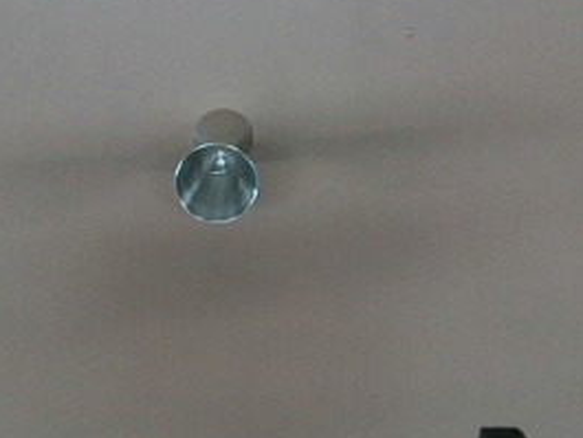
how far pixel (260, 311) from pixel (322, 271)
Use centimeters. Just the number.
5.4
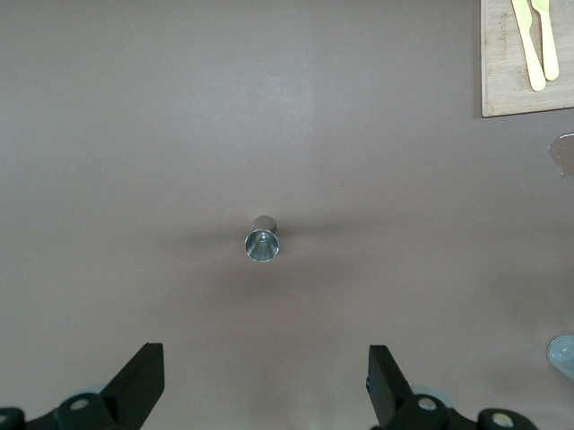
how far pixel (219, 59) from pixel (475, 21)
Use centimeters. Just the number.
41.1
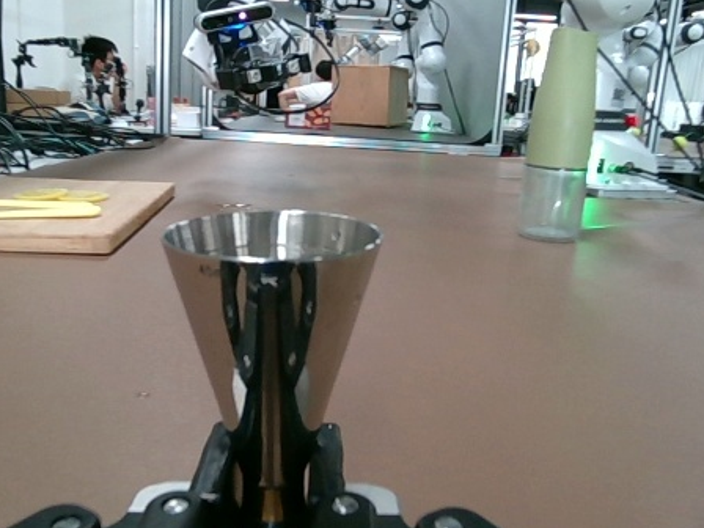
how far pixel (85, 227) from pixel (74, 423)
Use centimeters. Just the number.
32.1
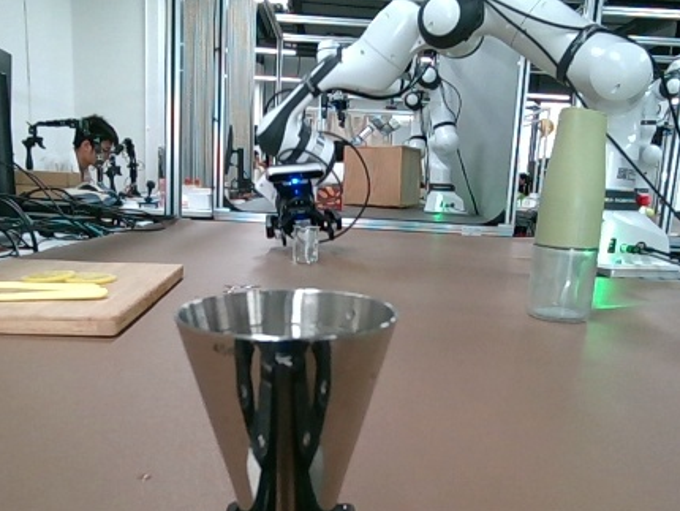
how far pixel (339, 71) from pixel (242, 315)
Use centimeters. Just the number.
107.6
